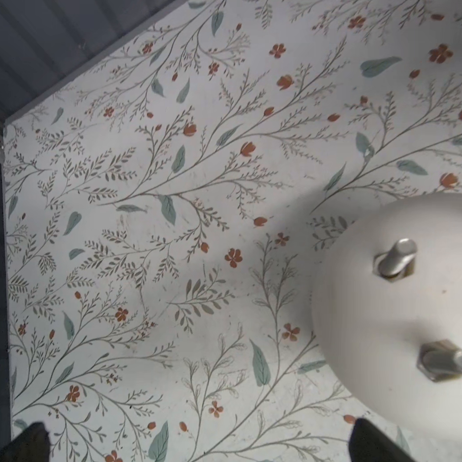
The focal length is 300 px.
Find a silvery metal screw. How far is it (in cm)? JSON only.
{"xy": [400, 257], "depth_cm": 11.5}
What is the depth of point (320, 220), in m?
0.259
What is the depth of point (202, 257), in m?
0.292
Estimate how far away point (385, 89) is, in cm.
26.5
